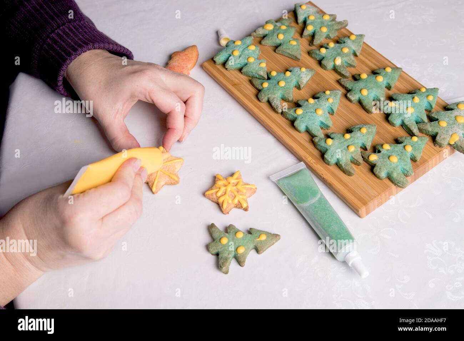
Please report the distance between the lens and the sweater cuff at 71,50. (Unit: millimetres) Maybe 724 millimetres.
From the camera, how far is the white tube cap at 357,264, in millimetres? That's 628 millimetres.
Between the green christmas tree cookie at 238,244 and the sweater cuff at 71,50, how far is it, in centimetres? It's about 28.6 centimetres.
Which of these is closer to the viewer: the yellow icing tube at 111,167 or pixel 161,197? That's the yellow icing tube at 111,167.
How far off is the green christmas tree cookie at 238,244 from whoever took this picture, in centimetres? Roughly 64.7 centimetres from the viewpoint.
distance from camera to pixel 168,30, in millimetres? Its depth is about 843 millimetres.
